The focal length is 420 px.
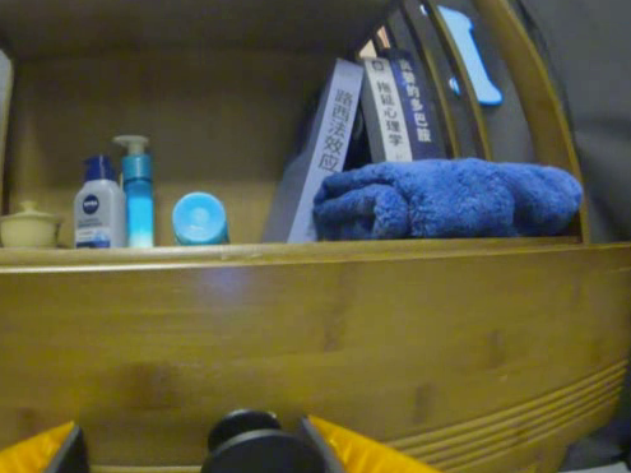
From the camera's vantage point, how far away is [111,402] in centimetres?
13.3

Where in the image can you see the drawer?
[79, 343]

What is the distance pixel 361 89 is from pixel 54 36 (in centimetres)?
42.9

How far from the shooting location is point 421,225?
0.23m

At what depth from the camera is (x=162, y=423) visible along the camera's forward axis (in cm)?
13.8

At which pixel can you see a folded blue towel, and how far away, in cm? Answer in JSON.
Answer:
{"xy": [449, 198], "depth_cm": 23.8}

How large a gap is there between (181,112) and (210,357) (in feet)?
1.53

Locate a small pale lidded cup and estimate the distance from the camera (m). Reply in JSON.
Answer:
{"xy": [29, 227], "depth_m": 0.366}

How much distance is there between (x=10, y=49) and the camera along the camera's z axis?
43.2 centimetres

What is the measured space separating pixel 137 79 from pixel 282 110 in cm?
21.0

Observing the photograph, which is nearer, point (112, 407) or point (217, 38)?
point (112, 407)

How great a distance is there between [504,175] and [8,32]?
0.62 meters

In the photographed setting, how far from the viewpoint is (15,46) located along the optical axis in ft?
1.42

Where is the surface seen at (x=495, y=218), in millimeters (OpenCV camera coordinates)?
(113, -14, 243)

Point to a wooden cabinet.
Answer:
(194, 330)

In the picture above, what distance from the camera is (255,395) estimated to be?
0.15m

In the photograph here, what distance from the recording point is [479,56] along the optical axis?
85.3 cm

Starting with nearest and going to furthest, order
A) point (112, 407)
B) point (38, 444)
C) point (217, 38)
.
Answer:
point (38, 444) < point (112, 407) < point (217, 38)

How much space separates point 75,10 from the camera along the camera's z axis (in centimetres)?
41.6

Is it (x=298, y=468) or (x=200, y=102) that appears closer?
(x=298, y=468)

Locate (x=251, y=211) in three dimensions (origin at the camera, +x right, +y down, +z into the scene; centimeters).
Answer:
(-7.9, -3.7, 52.3)

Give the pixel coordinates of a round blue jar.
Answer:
[200, 219]

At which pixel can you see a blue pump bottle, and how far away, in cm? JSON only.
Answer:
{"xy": [137, 193], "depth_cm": 44.4}
